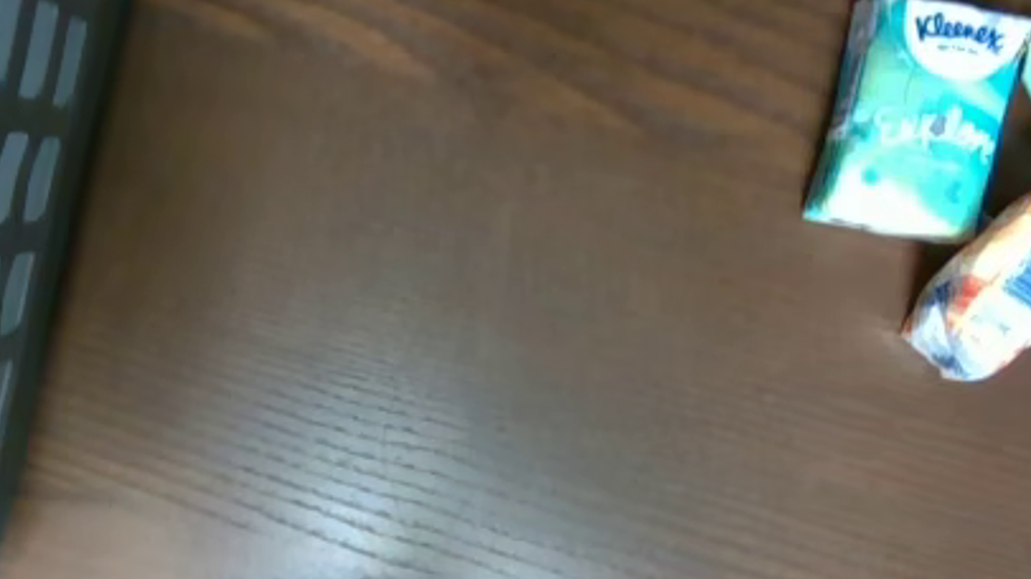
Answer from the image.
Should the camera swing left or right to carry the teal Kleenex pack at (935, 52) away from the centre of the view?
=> left
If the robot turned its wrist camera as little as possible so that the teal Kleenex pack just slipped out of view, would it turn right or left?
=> left
